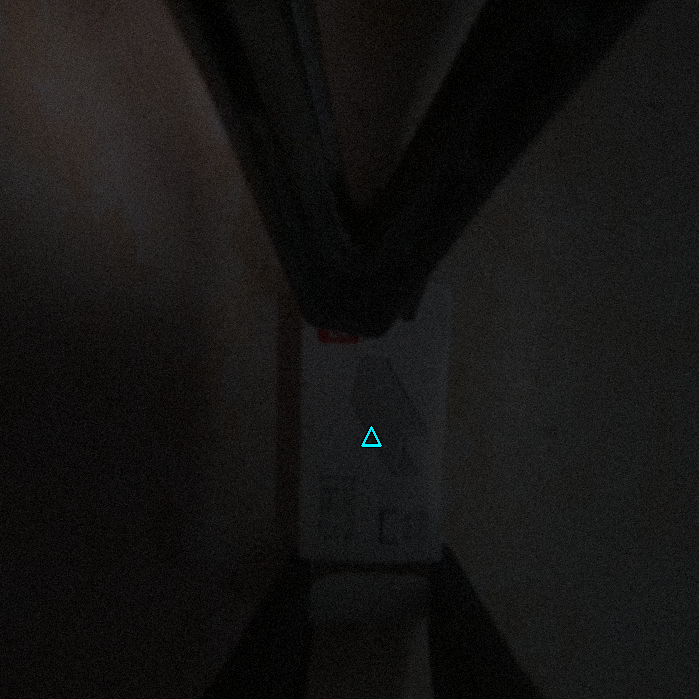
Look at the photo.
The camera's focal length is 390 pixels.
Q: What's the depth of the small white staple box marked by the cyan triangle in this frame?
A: 0.080m
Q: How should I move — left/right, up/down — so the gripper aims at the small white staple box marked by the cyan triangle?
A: 0.001m to the right / 0.037m up
